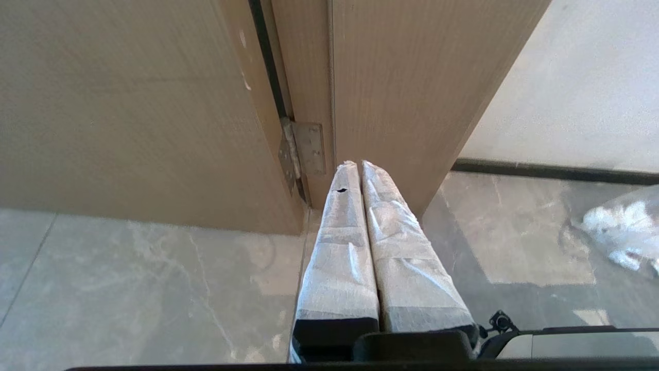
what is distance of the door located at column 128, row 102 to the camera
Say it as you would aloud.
thirty-seven centimetres

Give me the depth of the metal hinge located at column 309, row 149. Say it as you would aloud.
fifty-five centimetres

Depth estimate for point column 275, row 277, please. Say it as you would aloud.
seventy-two centimetres

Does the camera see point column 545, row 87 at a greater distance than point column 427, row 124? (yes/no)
yes

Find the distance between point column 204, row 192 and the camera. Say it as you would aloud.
fifty-eight centimetres

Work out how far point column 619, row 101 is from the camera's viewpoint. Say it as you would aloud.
fifty-nine centimetres

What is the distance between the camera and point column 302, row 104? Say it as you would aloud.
forty-five centimetres

